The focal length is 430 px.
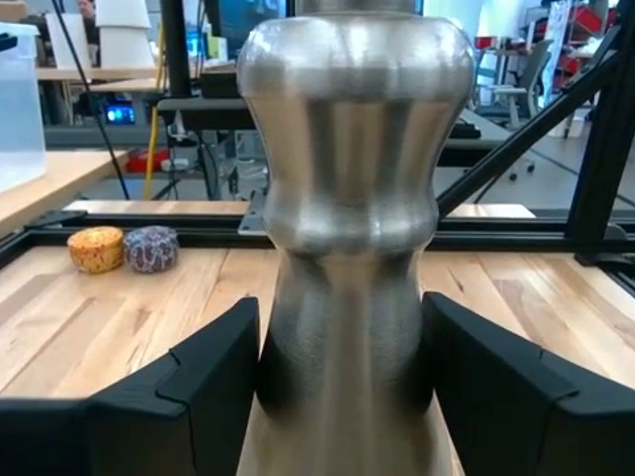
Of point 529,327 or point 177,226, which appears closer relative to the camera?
point 529,327

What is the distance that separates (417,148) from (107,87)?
224.2 cm

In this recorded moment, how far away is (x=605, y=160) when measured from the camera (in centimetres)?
53.7

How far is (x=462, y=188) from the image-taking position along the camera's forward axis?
22.65 inches

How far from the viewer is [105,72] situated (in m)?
2.00

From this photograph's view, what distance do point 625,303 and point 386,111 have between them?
548 mm

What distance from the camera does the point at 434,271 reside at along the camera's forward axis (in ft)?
1.82

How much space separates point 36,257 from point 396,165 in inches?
23.65

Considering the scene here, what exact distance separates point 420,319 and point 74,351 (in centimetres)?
35.7

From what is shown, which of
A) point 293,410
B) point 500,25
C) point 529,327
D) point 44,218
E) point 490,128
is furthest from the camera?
point 500,25

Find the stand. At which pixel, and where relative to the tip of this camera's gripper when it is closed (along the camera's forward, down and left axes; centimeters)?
(349, 226), offset (-3.4, -2.2, 0.2)

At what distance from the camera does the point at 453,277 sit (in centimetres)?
53.9

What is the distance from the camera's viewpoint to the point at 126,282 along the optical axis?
1.545 feet

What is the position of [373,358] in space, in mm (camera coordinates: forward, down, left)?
(84, 24, -11)

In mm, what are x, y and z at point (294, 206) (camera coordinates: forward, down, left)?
(80, -6, 4)

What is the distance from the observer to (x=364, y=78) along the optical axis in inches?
2.60

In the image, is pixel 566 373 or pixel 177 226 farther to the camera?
pixel 177 226

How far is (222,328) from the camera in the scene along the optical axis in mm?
83
